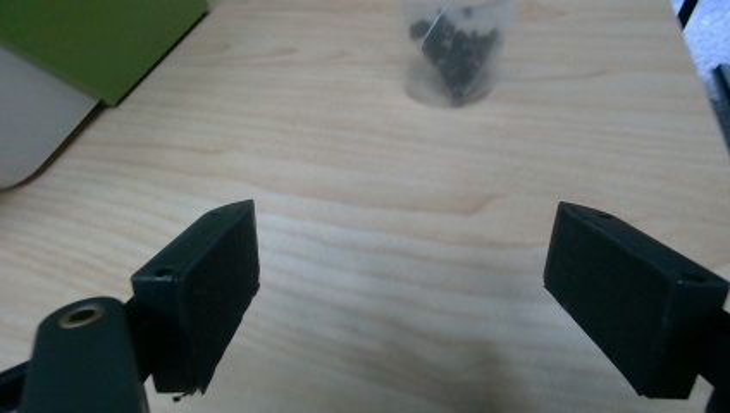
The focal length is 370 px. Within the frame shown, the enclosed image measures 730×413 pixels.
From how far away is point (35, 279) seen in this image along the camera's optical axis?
0.506 feet

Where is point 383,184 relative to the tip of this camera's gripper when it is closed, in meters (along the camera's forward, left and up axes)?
(0.054, 0.000, 0.018)

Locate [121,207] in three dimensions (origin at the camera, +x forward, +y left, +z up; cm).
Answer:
(17.4, 11.3, 0.0)

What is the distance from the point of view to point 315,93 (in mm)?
212

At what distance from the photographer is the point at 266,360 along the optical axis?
0.125 meters

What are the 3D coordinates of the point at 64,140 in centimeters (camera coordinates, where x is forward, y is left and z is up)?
(20.9, 16.8, 3.8)

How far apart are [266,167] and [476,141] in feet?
0.331

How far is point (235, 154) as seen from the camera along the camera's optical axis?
0.616ft

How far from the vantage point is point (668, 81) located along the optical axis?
189 mm

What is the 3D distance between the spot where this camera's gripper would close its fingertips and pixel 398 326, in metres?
0.036

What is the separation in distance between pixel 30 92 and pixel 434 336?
0.219 metres

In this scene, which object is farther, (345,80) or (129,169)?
(345,80)

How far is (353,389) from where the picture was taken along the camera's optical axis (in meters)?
0.117

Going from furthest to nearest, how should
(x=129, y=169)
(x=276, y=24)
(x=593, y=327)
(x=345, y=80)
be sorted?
(x=276, y=24) > (x=345, y=80) > (x=129, y=169) > (x=593, y=327)

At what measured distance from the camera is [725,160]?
15.6 cm

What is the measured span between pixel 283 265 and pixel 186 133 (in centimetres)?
10.6

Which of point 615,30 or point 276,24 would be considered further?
point 276,24

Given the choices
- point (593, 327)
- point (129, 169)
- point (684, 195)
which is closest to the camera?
point (593, 327)

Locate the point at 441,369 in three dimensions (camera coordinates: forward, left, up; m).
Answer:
(0.118, -0.025, -0.051)

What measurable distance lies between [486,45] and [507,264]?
102 millimetres

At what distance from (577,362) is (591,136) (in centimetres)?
10.6

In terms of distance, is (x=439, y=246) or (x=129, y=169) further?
(x=129, y=169)

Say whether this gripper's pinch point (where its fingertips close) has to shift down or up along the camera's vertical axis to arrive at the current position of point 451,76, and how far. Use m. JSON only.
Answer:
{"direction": "up", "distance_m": 0.071}

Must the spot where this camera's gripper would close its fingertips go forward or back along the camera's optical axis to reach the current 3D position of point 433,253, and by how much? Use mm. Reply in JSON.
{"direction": "forward", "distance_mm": 31}

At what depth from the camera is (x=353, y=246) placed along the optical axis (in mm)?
149

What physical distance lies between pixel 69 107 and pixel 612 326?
25.6 cm

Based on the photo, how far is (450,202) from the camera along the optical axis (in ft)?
0.516
